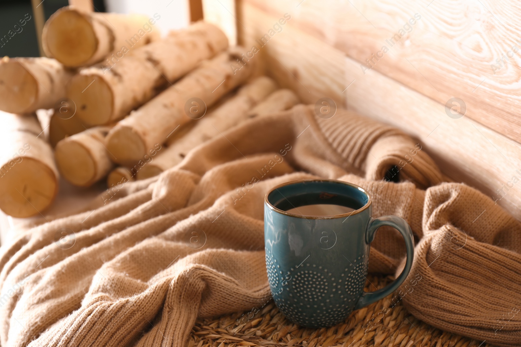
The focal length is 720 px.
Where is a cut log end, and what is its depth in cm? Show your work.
Pixel: (70, 38)
Opposite edges: (56, 12), (85, 63)
Apparent size = √((85 - 56)² + (63 - 12)²) = 59 px
True size ≈ 8.0 cm
Depth = focal length × true size / apparent size = 720 × 8.0 / 59 = 97.6 cm
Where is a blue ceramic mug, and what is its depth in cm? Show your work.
Pixel: (323, 250)
Opposite edges: (318, 179), (328, 326)
Apparent size = √((328 - 318)² + (326 - 179)²) = 147 px
True size ≈ 11.6 cm
Depth = focal length × true size / apparent size = 720 × 11.6 / 147 = 56.8 cm
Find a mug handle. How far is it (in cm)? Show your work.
Pixel: (408, 262)
Opposite edges: (377, 300), (397, 216)
Apparent size = √((397 - 377)² + (300 - 216)²) = 86 px
True size ≈ 6.8 cm
Depth = focal length × true size / apparent size = 720 × 6.8 / 86 = 56.9 cm
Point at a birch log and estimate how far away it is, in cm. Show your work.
Pixel: (142, 73)
Opposite edges: (78, 106), (222, 33)
Apparent size = √((222 - 78)² + (106 - 33)²) = 161 px
True size ≈ 22.4 cm
Depth = focal length × true size / apparent size = 720 × 22.4 / 161 = 100.2 cm
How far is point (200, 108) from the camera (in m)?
1.04
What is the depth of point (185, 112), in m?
1.01
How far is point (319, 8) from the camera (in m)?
0.95
